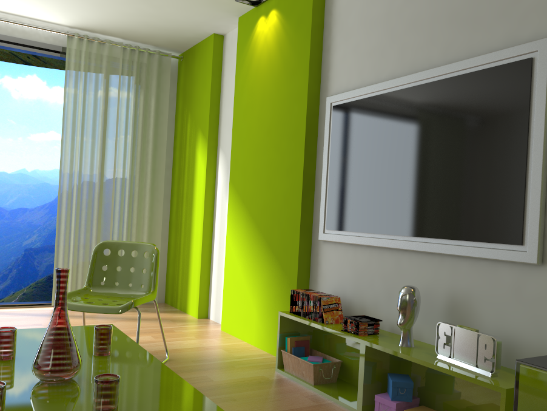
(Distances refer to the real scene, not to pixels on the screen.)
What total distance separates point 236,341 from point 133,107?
103 inches

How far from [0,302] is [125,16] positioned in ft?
25.7

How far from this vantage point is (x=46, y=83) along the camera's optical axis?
10735 millimetres

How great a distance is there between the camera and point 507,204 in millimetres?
2335

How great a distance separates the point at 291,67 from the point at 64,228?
2.70 m

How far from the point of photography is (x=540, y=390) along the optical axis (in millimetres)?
1549

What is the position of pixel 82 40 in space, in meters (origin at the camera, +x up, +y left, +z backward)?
(1.57, 1.82, -5.15)

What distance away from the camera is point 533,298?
7.35 ft

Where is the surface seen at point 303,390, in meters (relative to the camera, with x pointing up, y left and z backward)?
(-1.05, -0.17, -3.04)

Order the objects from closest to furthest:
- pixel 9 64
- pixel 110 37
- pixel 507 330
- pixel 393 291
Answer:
pixel 507 330
pixel 393 291
pixel 110 37
pixel 9 64

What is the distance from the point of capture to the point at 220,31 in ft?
16.2

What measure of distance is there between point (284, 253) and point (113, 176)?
2.33m

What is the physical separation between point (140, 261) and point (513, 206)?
228 cm

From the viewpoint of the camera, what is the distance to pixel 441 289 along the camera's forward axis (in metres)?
2.66

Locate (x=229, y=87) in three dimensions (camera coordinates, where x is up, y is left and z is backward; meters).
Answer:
(1.06, 0.40, -4.87)

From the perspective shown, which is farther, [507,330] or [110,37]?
[110,37]

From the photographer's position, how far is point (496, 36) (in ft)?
8.14

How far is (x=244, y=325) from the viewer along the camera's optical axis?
164 inches

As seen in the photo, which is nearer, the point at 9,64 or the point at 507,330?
the point at 507,330

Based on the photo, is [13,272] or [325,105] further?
[13,272]

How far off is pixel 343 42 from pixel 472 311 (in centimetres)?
188

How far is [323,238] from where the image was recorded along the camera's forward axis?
3464 millimetres

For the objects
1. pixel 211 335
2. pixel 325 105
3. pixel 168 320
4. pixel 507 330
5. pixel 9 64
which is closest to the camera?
pixel 507 330
